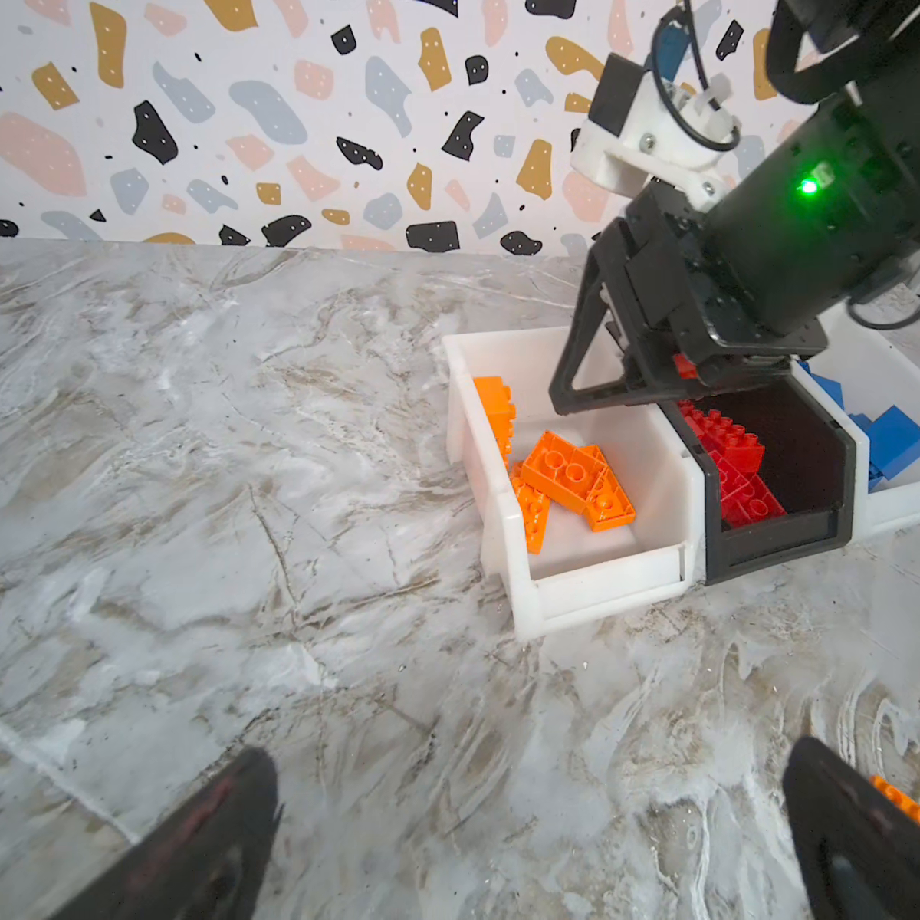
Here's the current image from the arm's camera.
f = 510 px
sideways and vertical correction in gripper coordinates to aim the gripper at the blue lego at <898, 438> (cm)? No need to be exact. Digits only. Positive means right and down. (28, 6)
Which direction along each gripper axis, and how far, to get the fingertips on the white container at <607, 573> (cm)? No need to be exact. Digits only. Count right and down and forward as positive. (5, 8, 17)
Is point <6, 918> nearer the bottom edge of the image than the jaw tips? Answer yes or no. Yes.
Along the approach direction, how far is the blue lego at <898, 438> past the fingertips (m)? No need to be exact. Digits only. 0.29
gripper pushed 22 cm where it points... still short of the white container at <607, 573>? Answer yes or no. No.
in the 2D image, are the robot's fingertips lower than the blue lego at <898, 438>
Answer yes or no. Yes.
